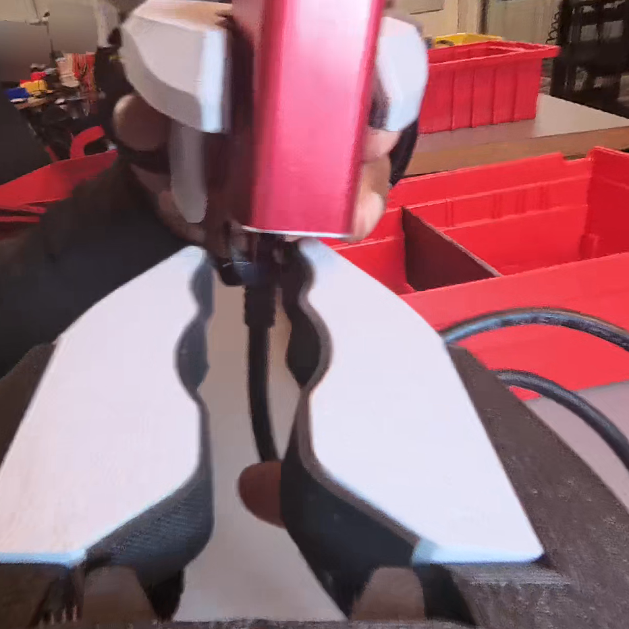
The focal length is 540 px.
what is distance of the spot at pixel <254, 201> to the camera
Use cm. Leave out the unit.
10.5
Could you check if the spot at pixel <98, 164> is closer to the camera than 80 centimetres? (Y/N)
N
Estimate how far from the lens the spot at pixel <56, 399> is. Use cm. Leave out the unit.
8.0
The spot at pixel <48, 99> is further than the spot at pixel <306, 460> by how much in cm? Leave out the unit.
383.9
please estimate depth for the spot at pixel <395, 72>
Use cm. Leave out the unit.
11.0
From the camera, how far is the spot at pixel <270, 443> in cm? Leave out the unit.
16.6
